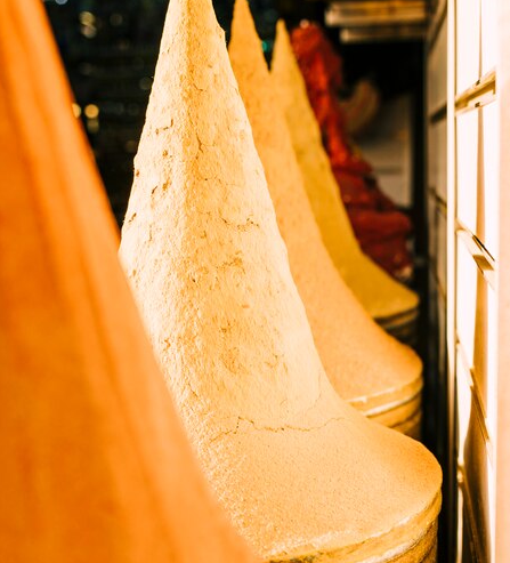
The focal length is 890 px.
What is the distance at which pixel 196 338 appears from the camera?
1246 mm

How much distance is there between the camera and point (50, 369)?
0.79 metres

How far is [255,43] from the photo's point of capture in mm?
1782

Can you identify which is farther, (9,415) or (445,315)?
(445,315)

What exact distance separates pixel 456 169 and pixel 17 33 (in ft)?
4.58

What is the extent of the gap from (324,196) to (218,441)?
141 centimetres

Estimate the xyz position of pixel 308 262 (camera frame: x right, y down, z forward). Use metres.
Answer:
(0.11, -0.04, 1.84)

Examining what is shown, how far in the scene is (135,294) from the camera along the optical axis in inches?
52.6

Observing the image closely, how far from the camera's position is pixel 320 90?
328cm

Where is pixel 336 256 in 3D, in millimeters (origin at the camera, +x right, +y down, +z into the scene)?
(230, -72, 2526)

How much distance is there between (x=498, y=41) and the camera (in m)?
1.09

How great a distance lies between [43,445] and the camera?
0.80 m

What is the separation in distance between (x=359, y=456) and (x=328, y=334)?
18.5 inches

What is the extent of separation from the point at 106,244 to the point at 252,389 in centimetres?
49

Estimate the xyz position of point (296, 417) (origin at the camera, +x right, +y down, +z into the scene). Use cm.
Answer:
(6, 20, 132)

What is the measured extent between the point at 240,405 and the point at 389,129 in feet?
19.9

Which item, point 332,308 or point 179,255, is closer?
point 179,255

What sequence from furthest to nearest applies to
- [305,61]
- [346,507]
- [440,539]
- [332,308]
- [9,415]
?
[305,61]
[440,539]
[332,308]
[346,507]
[9,415]

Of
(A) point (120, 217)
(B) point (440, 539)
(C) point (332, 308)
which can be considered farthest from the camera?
(A) point (120, 217)

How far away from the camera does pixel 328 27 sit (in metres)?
6.06

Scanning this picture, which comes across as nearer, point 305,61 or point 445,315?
point 445,315

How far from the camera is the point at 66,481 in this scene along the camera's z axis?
2.64 feet

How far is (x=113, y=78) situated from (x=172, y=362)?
634 cm
